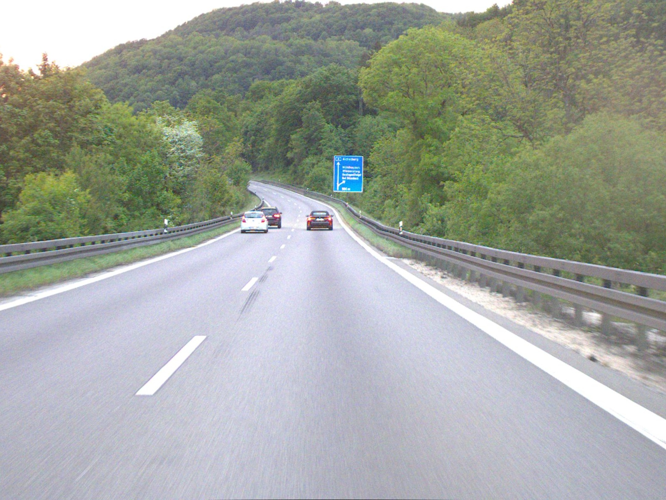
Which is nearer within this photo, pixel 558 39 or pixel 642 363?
pixel 642 363

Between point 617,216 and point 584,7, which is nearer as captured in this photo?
point 617,216

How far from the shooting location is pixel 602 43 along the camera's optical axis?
79.2m

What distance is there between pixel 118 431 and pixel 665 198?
52516mm

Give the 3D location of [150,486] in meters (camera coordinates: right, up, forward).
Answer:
(-1.06, -1.36, 8.28)

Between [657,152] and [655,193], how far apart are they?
7.27 feet

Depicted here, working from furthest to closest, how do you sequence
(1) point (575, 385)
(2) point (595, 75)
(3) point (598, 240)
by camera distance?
1. (2) point (595, 75)
2. (3) point (598, 240)
3. (1) point (575, 385)

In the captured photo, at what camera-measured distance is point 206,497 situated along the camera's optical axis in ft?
26.2

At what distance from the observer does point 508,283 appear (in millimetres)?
31130

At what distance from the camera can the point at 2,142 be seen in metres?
69.5

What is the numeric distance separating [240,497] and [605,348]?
10265 millimetres

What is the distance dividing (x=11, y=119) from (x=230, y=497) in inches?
2586

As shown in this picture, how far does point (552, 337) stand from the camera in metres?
18.8

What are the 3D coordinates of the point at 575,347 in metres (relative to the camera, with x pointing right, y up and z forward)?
(2.97, -1.19, 17.48)

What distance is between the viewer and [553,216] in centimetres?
6212

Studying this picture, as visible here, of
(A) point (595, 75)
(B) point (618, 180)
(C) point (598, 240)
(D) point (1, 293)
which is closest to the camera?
(D) point (1, 293)

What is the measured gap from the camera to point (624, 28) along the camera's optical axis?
254 ft

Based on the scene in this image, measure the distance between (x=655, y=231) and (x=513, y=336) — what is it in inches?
1738

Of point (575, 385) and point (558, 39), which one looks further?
point (558, 39)

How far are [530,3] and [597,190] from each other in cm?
1669

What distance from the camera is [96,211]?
60596mm

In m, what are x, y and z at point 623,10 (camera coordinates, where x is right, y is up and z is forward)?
(16.26, 13.27, 79.79)

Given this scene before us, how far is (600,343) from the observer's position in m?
18.3
